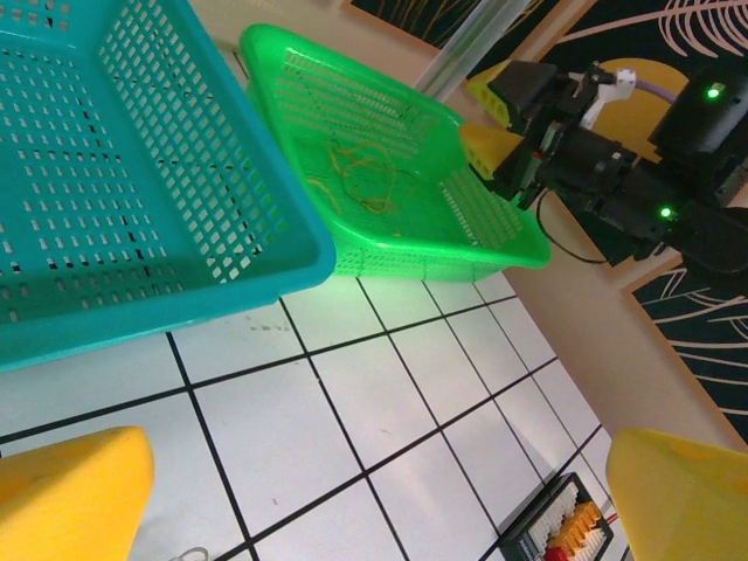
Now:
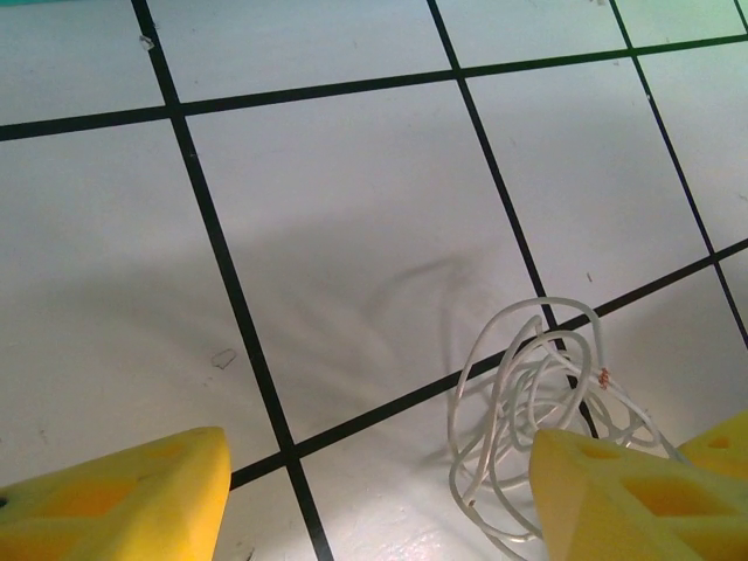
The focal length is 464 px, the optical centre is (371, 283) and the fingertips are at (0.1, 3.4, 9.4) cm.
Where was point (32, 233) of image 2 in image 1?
out of view
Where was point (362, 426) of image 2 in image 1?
out of view
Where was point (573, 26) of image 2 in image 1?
[266, 346]
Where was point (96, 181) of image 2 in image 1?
out of view
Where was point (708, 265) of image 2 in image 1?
[361, 479]
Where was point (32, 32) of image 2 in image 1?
out of view
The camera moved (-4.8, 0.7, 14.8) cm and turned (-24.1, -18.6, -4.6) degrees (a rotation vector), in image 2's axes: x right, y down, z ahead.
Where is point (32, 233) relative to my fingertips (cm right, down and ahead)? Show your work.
Match in image 1: out of view, so can't triangulate
Depth by eye ≈ 11.1 cm
Right of the camera = (x - centre x) · depth / focal length = (32 - 371) · 11.1 / 464 = -8.1 cm
Down from the camera = (y - centre y) · depth / focal length = (233 - 283) · 11.1 / 464 = -1.2 cm
Offset = (right, down, depth) - fingertips = (-8.1, -1.2, 11.1) - (0.1, 3.4, 9.4) = (-8.2, -4.6, 1.7) cm
Between the fingers? no
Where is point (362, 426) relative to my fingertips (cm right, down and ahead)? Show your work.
Match in image 1: out of view, so can't triangulate
Depth by eye ≈ 13.2 cm
Right of the camera = (x - centre x) · depth / focal length = (362 - 371) · 13.2 / 464 = -0.3 cm
Down from the camera = (y - centre y) · depth / focal length = (426 - 283) · 13.2 / 464 = 4.1 cm
Offset = (right, down, depth) - fingertips = (-0.3, 4.1, 13.2) - (0.1, 3.4, 9.4) = (-0.4, 0.7, 3.8) cm
Between the fingers? no
